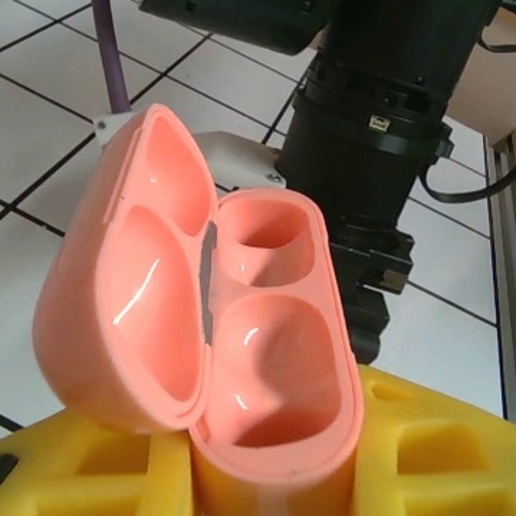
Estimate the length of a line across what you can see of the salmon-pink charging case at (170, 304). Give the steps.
Actual size ≈ 4.1 cm
Opposite edges: (65, 237), (359, 426)
Apparent size = √((359 - 65)² + (426 - 237)²) = 350 px
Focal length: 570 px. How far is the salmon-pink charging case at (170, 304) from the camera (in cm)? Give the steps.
Depth = focal length · actual size / apparent size = 570 · 4.1 / 350 = 6.7 cm
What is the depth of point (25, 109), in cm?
37.2
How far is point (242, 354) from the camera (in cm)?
7.4
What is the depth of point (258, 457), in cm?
6.2
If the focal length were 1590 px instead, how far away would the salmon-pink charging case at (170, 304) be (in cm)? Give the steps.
Depth = focal length · actual size / apparent size = 1590 · 4.1 / 350 = 18.6 cm
